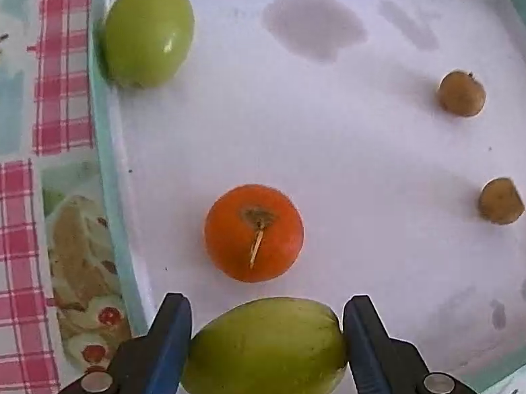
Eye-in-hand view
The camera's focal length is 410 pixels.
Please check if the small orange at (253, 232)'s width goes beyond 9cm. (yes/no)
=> No
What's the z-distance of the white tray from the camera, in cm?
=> 19.2cm
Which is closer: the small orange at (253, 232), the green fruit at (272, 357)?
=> The green fruit
